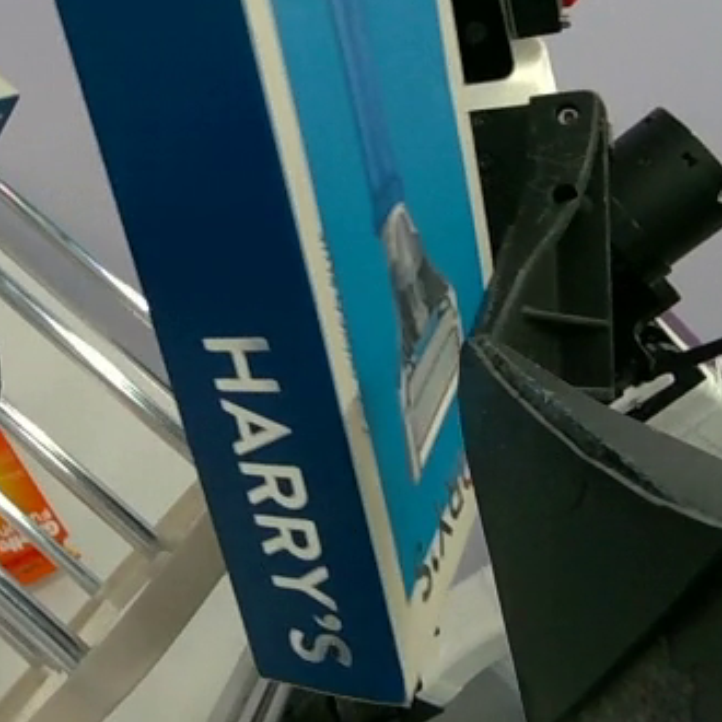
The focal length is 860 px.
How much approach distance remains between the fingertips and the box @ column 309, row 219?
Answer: 0.5 inches.
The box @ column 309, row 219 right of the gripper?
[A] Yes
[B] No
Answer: [A]
